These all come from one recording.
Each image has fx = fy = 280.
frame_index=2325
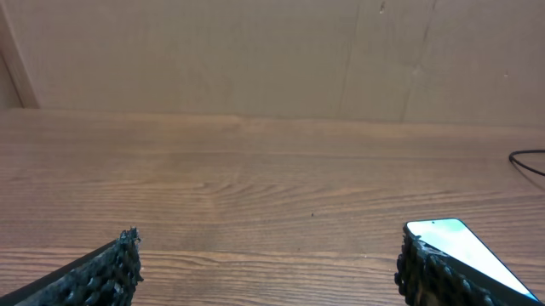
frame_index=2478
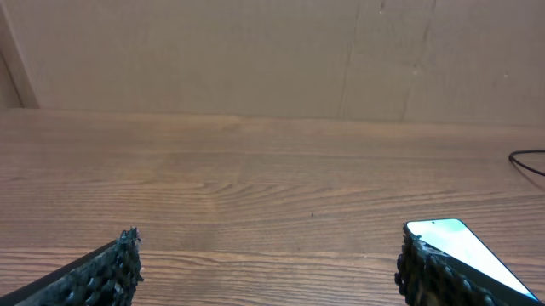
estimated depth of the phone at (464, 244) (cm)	30.8
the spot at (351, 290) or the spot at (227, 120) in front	spot at (351, 290)
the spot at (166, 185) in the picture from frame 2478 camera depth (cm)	39.8
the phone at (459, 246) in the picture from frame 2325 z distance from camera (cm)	30.6
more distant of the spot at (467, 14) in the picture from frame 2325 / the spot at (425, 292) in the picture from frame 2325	spot at (467, 14) in the picture from frame 2325
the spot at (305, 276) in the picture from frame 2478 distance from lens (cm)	27.5
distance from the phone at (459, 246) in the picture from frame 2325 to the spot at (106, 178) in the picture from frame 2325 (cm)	47.2
